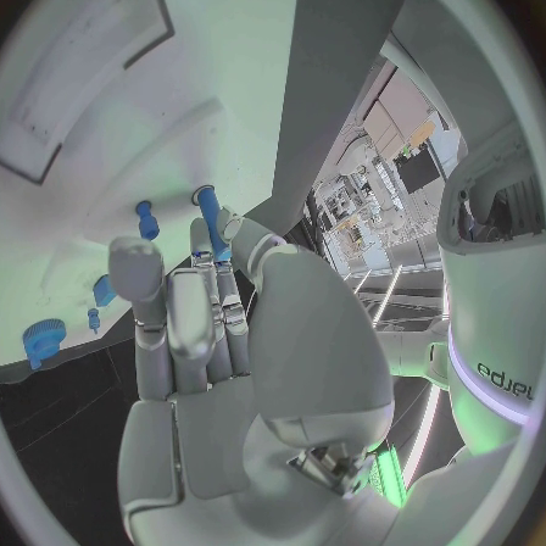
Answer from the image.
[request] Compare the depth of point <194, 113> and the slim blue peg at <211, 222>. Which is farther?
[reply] The slim blue peg at <211, 222>.
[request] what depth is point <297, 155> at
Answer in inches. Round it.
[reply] 8 in.
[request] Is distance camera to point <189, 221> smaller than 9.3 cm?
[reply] No.
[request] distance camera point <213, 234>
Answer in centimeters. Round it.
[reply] 12 cm.
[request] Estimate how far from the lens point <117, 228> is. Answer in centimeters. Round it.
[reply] 8 cm.
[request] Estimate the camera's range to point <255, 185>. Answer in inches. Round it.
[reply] 7 in.
